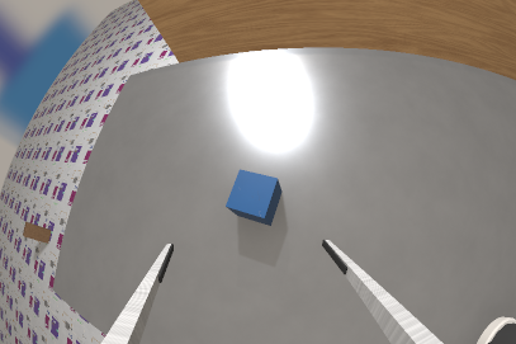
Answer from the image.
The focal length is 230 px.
> Given the gripper's current pointing direction, how far ahead of the fingertips is the surface at (121, 136)? [inches]
About 12.2 in, forward only.
> Is the cube less than 6 in from the gripper's fingertips? Return a boolean.
True
> Along the viewing direction, how far away is the surface at (406, 89)? [inches]
Approximately 10.2 in.
> Which side of the fingers is the surface at (265, 304) on, and how far over? [inches]
About 1.1 in to the right.
> Which way should the end effector shift to line up with the surface at (406, 89), left or right?
Right.
> From the hand camera, give the surface at (406, 89)'s vertical offset from the gripper centerline. [inches]
Around 5.6 in up, I think.
> how to center the jaws on the surface at (121, 136)? left or right, up or down, how much
[inches]
You'd go 8.8 in to the left and 2.2 in up.
> how far ahead along the gripper direction is the surface at (265, 304)
[inches]
Roughly 2.7 in ahead of the tips.
